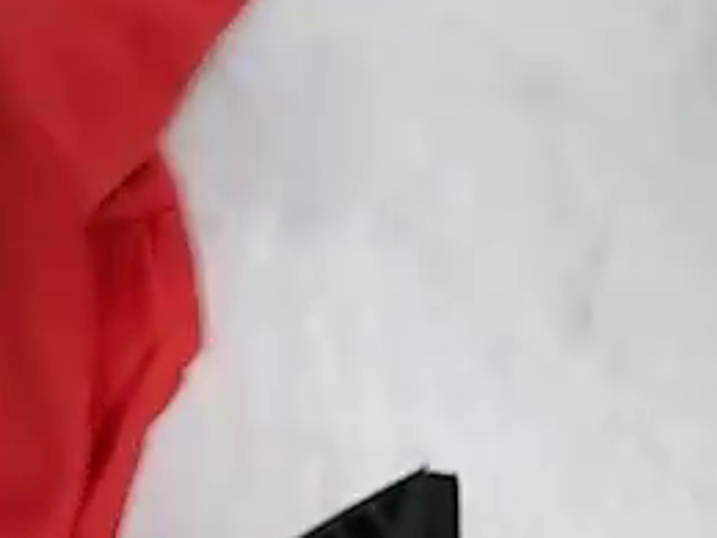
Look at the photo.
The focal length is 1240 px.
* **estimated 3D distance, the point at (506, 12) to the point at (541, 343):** 0.06 m
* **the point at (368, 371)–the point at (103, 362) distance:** 0.05 m
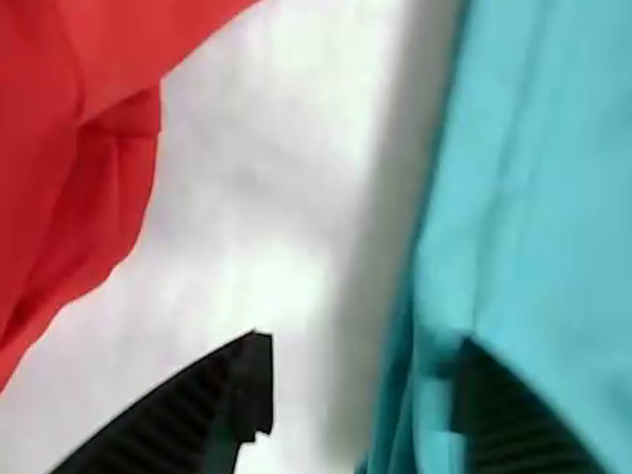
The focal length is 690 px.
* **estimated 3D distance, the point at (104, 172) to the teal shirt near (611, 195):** 0.10 m
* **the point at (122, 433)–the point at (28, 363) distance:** 0.06 m
